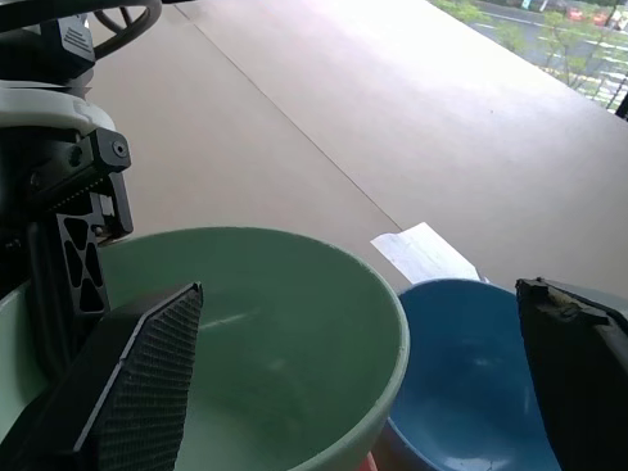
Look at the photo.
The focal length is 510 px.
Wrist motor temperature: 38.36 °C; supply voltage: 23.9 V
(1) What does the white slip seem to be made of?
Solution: It seems to be made of paper.
(2) Along the viewing direction, how far away is the small white slip at (428, 252)? Measure in inches. Return JSON.
Solution: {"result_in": 16.1}
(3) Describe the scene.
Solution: A gripper with dark, ridged fingers is held over a large green bowl and a blue bowl on a pale, smooth surface. A white slip of paper lies behind the bowls. Greenery and a road are visible in the top right corner.
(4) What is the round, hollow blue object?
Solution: It is a blue bowl.
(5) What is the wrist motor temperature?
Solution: 38.36 °C
